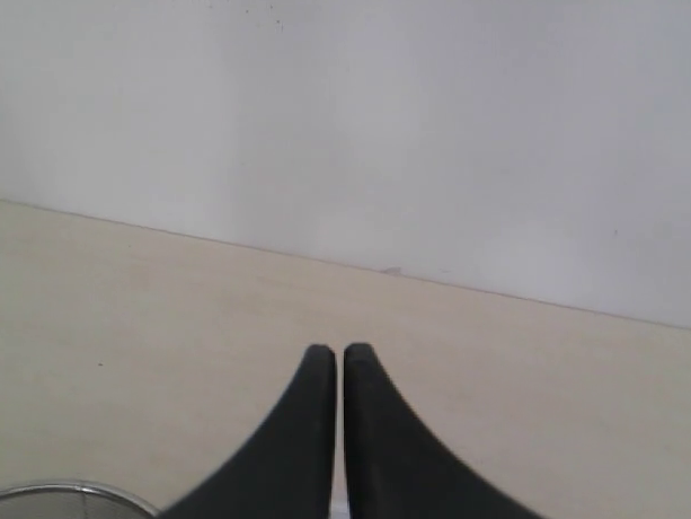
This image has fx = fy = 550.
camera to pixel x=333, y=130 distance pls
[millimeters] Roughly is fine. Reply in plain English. Around 571 mm.
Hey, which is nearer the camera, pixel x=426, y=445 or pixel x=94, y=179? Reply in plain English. Pixel x=426, y=445 is nearer.
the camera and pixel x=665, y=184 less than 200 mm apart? No.
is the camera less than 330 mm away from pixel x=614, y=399 No.
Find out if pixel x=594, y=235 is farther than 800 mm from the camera No.
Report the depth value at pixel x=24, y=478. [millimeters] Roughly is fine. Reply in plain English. Its depth is about 436 mm.
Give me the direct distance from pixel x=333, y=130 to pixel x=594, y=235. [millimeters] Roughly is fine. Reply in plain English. About 285 mm, straight-line.
